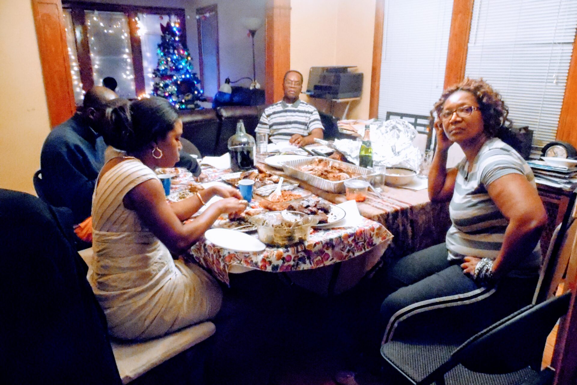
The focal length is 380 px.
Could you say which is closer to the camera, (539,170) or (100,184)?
(100,184)

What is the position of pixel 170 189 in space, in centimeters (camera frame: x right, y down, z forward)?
(-56, -1, 183)

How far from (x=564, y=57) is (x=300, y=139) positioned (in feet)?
6.72

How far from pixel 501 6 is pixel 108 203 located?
3315 millimetres

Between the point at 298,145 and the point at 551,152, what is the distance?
178cm

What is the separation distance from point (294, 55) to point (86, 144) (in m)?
2.96

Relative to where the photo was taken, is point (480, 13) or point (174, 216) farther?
point (480, 13)

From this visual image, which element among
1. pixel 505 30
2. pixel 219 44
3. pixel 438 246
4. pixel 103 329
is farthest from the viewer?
pixel 219 44

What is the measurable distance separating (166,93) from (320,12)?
375 centimetres

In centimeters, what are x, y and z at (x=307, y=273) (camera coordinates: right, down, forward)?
(10, 44, 208)

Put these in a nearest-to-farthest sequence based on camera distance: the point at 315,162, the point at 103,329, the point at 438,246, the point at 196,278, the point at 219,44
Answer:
the point at 103,329
the point at 196,278
the point at 438,246
the point at 315,162
the point at 219,44

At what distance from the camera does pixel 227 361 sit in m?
1.82

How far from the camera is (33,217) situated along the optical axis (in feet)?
2.74

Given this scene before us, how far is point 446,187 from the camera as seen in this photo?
1.75 metres

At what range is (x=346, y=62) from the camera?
462 centimetres

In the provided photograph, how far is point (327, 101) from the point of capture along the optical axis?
4.75 metres

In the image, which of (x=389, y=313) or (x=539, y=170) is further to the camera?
(x=539, y=170)

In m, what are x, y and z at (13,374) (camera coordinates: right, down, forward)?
(-0.60, 0.40, 0.84)

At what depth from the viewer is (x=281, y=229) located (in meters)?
1.23

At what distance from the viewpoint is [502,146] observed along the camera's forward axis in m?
1.41

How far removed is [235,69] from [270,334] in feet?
17.2

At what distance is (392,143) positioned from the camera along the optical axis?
2277 millimetres

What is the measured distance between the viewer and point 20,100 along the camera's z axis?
122 inches
